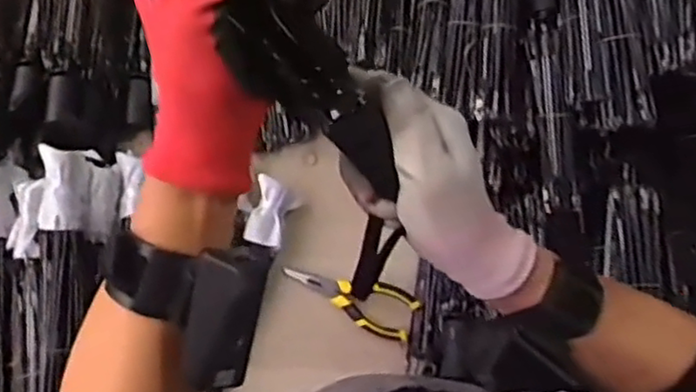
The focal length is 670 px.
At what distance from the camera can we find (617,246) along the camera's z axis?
0.73m

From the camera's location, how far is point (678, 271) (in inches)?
27.31

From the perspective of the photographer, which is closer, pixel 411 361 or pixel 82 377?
pixel 82 377

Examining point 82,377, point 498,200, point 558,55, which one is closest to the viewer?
point 82,377

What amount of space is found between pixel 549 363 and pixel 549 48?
1.388 ft

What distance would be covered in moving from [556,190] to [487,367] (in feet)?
1.22

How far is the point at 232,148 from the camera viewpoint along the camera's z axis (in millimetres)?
327

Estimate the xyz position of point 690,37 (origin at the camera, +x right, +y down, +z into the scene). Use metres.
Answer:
(0.327, -0.155, 0.687)

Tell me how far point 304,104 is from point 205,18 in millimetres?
75

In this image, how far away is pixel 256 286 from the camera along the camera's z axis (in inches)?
12.38

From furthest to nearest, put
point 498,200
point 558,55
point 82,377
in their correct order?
point 498,200
point 558,55
point 82,377

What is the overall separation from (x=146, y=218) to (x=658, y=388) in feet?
1.06

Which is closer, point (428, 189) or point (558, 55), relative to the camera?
point (428, 189)

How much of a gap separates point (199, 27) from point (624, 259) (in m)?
0.56

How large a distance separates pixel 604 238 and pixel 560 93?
15.7 centimetres

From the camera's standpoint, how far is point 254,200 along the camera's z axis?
813 mm

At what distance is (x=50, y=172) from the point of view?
67.1 cm

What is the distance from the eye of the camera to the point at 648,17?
0.70 m

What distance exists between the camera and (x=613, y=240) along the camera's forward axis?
0.73 m

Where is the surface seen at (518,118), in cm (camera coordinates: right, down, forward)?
(18.7, -8.9, 77.5)

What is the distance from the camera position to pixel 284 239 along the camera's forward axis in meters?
0.81

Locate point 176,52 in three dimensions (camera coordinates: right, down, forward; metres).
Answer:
(-0.079, -0.066, 0.296)

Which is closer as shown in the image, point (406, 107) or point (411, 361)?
point (406, 107)
